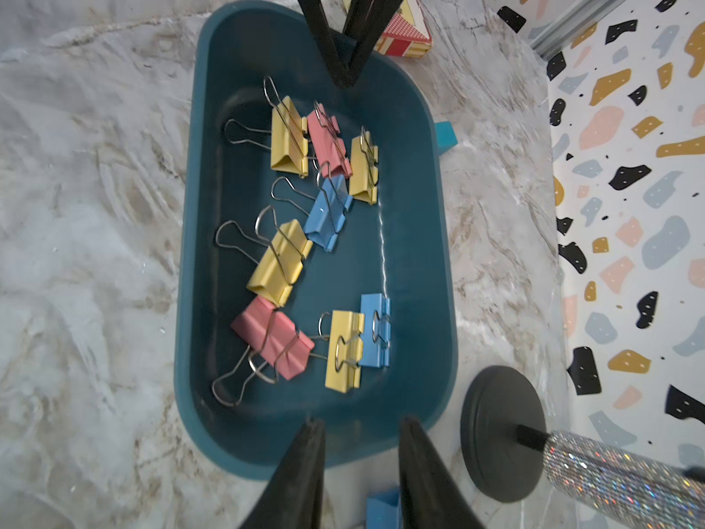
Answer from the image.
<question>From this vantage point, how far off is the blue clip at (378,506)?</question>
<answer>about 21 cm</answer>
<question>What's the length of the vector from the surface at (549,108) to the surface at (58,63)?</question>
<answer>about 64 cm</answer>
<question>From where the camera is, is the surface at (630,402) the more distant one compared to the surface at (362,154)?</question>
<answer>yes</answer>
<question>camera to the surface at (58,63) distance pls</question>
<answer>about 18 cm</answer>
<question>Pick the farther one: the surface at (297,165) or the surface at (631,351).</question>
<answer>the surface at (631,351)</answer>
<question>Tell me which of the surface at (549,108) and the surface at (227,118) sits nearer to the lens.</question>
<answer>the surface at (227,118)</answer>
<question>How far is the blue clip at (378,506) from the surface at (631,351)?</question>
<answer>about 35 cm</answer>
